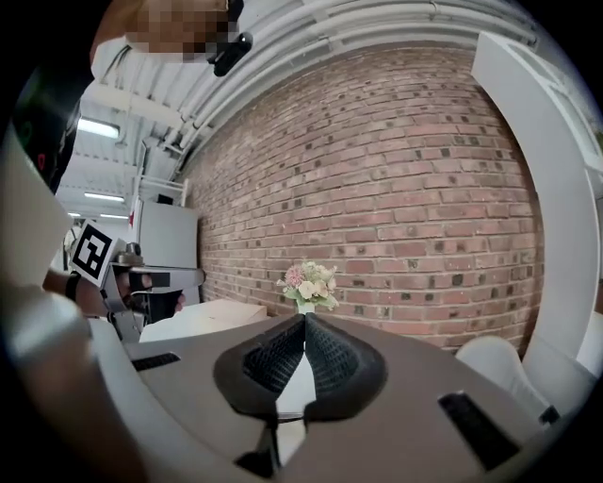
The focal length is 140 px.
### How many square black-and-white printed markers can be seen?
There is one black-and-white marker.

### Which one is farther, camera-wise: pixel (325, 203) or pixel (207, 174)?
Pixel (207, 174) is the farther one.

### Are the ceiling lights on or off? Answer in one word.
On

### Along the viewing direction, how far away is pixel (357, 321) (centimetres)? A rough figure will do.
Somewhere near 52 centimeters.

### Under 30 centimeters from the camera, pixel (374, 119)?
Nope

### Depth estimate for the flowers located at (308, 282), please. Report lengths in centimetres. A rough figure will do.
Looks like 35 centimeters.

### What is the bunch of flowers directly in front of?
The brick wall

